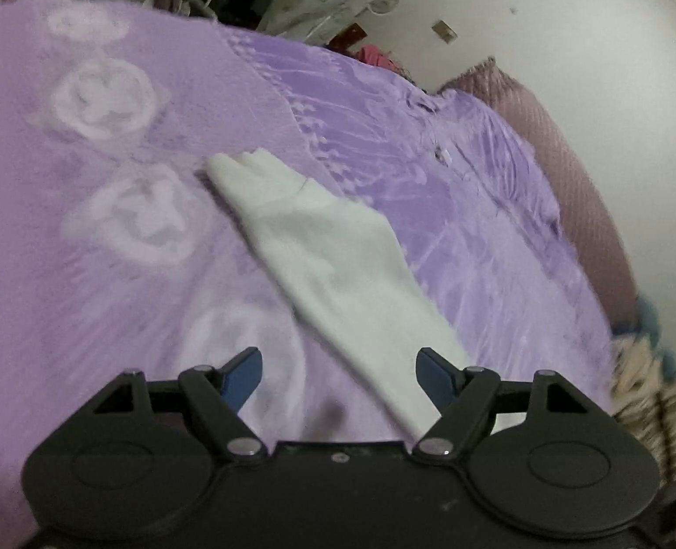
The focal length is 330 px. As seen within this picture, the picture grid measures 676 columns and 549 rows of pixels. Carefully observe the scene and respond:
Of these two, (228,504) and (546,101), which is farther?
(546,101)

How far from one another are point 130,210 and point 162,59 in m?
0.188

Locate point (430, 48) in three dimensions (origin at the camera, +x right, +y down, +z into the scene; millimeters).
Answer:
(591, -1458, 1687)

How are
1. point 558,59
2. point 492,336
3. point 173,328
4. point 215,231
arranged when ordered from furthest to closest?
1. point 558,59
2. point 492,336
3. point 215,231
4. point 173,328

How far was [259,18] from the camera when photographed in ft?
4.129

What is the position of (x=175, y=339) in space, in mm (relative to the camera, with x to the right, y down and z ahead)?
(-87, 35, 158)

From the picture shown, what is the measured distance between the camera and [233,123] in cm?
26.8

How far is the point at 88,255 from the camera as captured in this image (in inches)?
5.50

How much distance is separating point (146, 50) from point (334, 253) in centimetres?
28.0

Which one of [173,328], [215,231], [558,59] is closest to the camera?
[173,328]

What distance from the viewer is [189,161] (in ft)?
0.708

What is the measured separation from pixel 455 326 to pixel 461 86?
1.641 m

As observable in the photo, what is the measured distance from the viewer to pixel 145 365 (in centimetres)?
14.0

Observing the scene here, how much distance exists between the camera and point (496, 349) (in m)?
0.458

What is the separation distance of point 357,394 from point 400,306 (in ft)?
0.353

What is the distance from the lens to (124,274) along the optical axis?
152 mm

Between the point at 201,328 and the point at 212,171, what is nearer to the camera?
the point at 201,328

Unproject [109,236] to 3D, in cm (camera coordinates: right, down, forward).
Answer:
(-13.0, -2.1, 15.3)

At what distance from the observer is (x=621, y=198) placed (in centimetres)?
142.7

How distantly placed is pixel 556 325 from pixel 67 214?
123.0 cm

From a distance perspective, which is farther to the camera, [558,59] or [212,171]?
[558,59]

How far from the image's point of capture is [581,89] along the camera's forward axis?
1.321 metres

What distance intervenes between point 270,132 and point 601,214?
1955 mm
